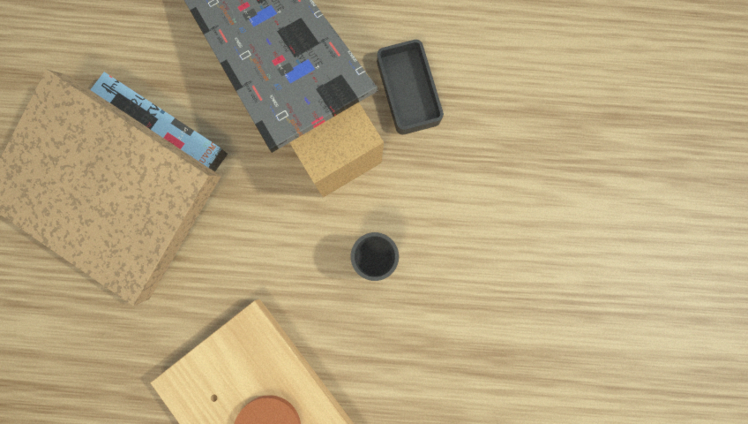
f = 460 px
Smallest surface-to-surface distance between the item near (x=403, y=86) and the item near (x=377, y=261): 8.1 centimetres
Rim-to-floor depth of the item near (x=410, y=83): 1.1 centimetres
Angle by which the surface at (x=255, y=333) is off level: 0°
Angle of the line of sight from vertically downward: 7°
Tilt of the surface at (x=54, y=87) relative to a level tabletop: 13°
